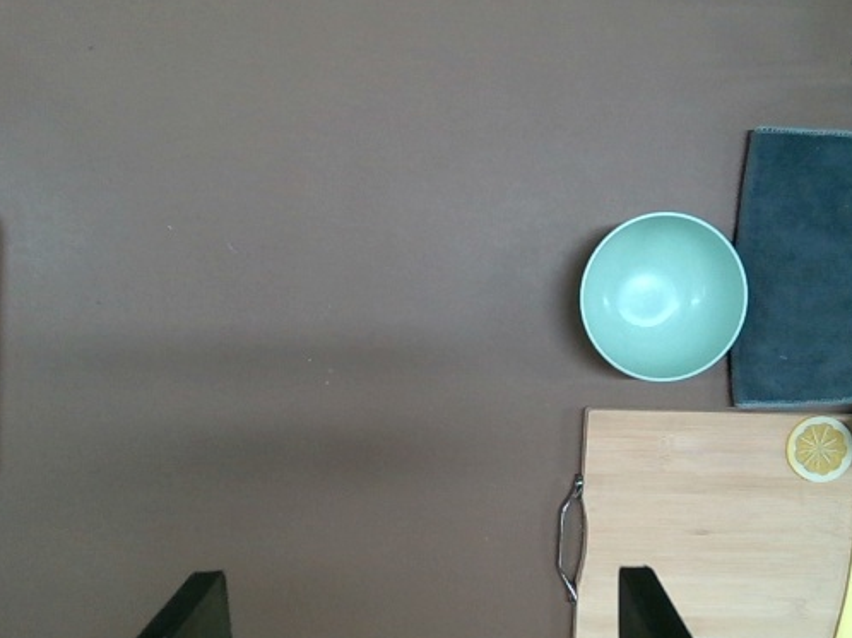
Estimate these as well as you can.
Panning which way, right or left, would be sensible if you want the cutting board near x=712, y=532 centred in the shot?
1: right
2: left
1
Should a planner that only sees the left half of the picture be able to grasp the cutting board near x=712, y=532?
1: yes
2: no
2
